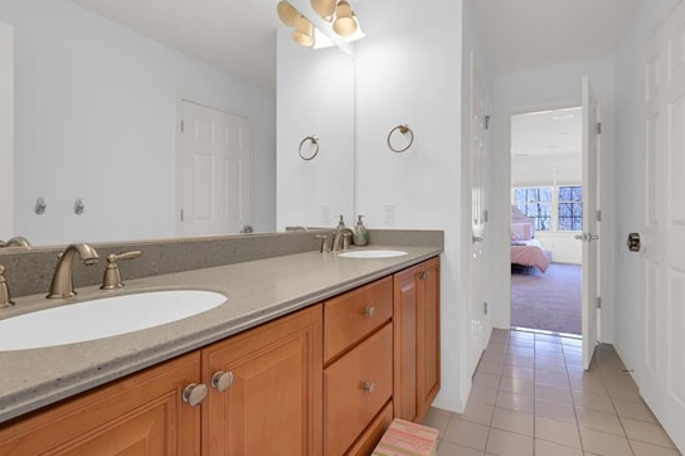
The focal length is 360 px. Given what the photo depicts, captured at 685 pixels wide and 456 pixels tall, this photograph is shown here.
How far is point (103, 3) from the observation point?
3.32 feet

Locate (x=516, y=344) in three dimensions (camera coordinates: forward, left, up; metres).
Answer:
(2.95, -1.44, -0.96)

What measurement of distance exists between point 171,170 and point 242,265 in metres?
0.43

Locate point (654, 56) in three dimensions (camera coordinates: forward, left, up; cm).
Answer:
(186, -164, 91)

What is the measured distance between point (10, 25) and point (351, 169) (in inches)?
64.8

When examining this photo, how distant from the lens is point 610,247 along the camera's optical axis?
2929mm

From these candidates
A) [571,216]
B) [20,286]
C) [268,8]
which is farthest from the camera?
[571,216]

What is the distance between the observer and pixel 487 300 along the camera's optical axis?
3.10m

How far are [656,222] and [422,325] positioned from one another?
1317 millimetres

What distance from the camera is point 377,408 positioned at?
4.22ft

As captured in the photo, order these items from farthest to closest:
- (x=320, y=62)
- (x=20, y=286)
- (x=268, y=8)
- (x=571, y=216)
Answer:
(x=571, y=216) > (x=320, y=62) > (x=268, y=8) > (x=20, y=286)

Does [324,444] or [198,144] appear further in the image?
[198,144]

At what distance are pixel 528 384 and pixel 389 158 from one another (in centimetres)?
166

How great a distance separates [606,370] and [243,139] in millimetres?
2771

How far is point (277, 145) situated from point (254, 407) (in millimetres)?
1167

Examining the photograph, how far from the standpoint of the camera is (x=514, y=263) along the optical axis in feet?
21.2

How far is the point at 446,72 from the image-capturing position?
2.00 m

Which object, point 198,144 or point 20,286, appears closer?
point 20,286

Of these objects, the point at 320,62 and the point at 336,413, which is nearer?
the point at 336,413

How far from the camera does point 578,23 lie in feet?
8.23

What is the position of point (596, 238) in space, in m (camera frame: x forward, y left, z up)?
(2.54, -1.81, -0.08)

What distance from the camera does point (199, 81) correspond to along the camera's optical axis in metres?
1.26

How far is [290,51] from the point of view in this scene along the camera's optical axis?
1.76m
